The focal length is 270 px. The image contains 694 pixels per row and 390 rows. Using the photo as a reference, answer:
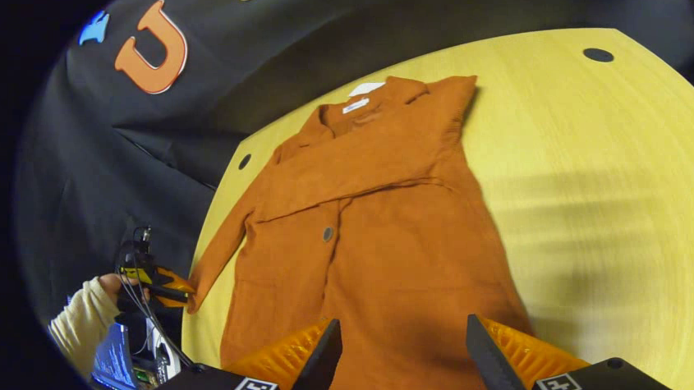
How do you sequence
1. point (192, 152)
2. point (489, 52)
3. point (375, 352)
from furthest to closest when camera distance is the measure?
point (192, 152) > point (489, 52) > point (375, 352)

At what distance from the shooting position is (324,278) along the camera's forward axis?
0.289 meters

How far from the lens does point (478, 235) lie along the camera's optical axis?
21.0 cm

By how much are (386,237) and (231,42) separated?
0.546m

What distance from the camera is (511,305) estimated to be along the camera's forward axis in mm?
161

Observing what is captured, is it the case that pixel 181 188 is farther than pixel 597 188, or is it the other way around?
pixel 181 188

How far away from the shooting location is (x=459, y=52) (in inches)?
16.17

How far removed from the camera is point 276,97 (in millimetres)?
621

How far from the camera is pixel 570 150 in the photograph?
7.72 inches

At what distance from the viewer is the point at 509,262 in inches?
7.40

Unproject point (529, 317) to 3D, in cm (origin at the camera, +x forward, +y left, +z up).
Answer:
(15.1, -14.1, -11.1)

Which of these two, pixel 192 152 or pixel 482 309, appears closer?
pixel 482 309

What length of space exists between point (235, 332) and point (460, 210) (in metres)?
0.409

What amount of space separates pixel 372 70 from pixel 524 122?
0.385 m

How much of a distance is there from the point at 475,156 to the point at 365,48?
367 millimetres

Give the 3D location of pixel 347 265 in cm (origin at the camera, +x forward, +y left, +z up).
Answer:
(28.2, 0.2, -8.8)

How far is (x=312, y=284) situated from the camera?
0.970 ft

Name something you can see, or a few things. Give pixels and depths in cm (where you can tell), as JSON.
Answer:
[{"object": "yellow wooden table", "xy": [631, 208]}, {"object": "monitor", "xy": [114, 351]}, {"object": "orange button-front garment", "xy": [378, 257], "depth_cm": 26.4}]
